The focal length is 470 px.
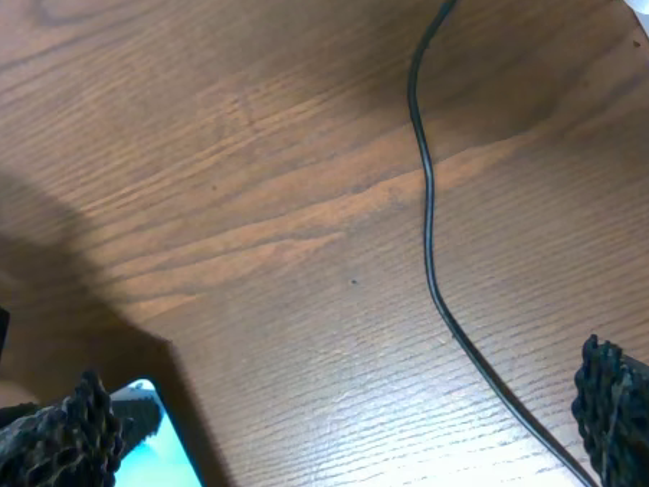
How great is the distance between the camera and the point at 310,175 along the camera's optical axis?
0.297 m

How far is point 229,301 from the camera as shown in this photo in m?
0.307

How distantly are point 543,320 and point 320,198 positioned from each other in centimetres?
14.9

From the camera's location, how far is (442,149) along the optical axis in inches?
10.98

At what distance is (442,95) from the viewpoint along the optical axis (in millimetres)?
280

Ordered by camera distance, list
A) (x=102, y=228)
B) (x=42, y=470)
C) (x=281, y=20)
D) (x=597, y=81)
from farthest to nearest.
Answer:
1. (x=102, y=228)
2. (x=281, y=20)
3. (x=597, y=81)
4. (x=42, y=470)

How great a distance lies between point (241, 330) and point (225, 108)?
0.147 meters

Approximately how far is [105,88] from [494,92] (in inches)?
10.45

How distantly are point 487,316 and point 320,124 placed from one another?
0.155 metres

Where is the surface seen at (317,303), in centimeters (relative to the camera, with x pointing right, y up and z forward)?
(-0.4, -3.7, 29.3)

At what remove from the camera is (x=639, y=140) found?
0.834 feet

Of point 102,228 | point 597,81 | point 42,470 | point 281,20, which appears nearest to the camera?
point 42,470

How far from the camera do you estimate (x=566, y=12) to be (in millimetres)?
265

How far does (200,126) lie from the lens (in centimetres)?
31.6

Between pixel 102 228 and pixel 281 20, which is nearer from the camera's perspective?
pixel 281 20

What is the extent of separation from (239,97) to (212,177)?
0.057m

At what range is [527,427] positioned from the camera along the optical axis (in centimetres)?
26.2

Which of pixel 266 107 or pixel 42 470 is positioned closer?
pixel 42 470

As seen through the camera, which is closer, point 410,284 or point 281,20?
point 410,284

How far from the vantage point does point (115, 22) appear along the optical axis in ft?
1.094

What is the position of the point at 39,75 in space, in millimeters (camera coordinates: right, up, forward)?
(-213, 126, 347)

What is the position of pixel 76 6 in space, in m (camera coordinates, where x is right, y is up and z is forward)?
(-0.183, 0.175, 0.342)

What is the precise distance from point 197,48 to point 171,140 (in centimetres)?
6.6
